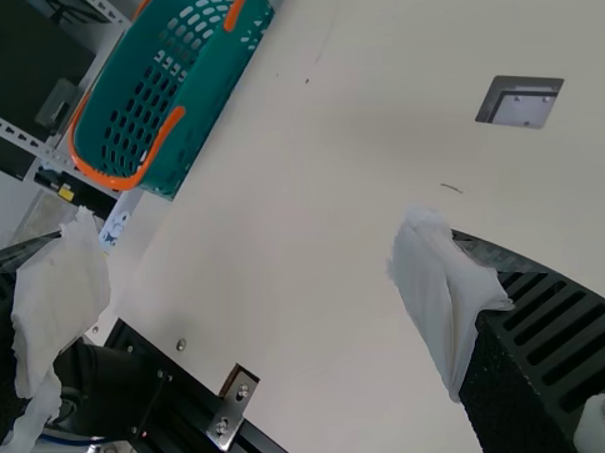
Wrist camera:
**Estimate the camera's range to the surface at (429, 448). Roughly is fine.**
37 centimeters

**Estimate the camera's range to the surface at (419, 356). Roughly is fine.**
41 centimeters

**Estimate the camera's range to the surface at (176, 207). Roughly is fine.**
67 centimeters

**Estimate the camera's range to the surface at (339, 409). Roughly is fine.**
43 centimeters

**Estimate the camera's range to the surface at (196, 189). Roughly is fine.**
66 centimeters

**Estimate the camera's range to the surface at (198, 280). Roughly is fine.**
59 centimeters

**Guess how far the surface at (173, 65) is from the lens. Roughly is fine.**
88 centimeters

